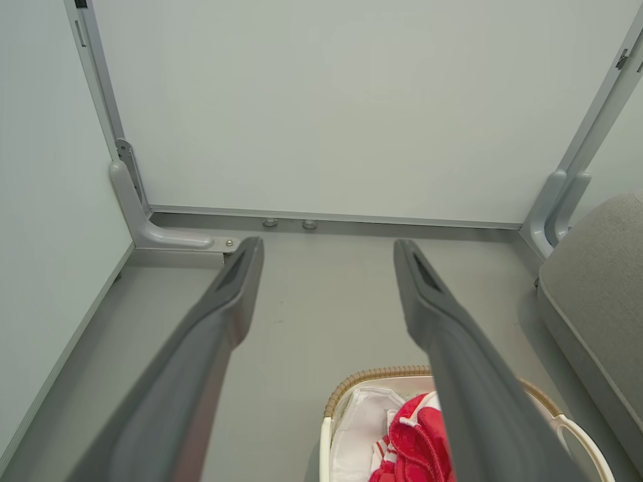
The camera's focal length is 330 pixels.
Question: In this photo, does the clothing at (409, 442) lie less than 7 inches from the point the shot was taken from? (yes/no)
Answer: no

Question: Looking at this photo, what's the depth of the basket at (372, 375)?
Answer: About 15.7 inches.

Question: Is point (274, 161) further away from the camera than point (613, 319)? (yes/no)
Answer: yes

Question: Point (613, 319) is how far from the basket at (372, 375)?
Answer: I'd say 14.1 inches.

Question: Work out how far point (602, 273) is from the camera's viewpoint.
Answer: Its depth is about 18.7 inches.

